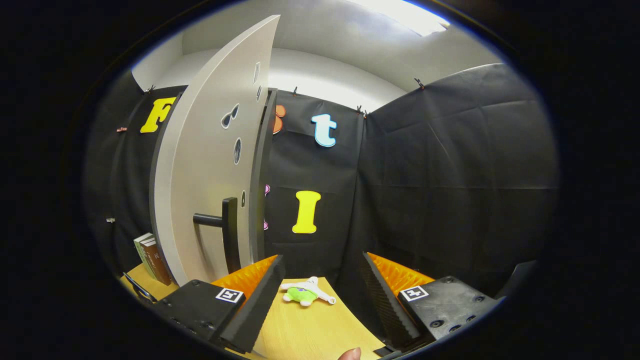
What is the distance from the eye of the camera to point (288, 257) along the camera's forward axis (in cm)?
98.0

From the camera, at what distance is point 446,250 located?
0.47 metres

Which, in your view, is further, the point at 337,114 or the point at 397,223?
the point at 337,114

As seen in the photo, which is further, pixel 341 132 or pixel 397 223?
pixel 341 132

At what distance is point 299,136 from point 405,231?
92.2cm

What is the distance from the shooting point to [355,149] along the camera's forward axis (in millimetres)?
1225

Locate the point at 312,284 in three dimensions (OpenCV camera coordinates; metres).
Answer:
(-0.041, 0.546, 0.627)

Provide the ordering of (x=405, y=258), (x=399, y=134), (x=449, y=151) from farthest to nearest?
1. (x=399, y=134)
2. (x=405, y=258)
3. (x=449, y=151)

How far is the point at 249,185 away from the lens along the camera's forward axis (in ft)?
1.27

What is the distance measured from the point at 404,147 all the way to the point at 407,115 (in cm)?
23.6

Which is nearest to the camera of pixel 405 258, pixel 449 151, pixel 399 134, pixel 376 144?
pixel 449 151

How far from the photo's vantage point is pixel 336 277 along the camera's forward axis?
113.0cm

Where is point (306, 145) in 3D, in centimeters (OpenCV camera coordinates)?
(-9.5, -29.2, 105.4)

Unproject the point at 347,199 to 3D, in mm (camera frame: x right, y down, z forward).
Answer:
(195, 129, 1175)

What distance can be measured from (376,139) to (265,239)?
1.08 meters

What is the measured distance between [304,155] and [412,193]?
0.71m

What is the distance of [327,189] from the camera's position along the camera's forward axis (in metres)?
1.11

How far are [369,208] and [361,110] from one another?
1041 millimetres

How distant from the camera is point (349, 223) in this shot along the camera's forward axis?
1.18 meters

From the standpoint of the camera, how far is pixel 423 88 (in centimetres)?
64.5

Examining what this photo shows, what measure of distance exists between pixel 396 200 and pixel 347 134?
0.70m

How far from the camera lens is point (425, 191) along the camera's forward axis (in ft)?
2.14
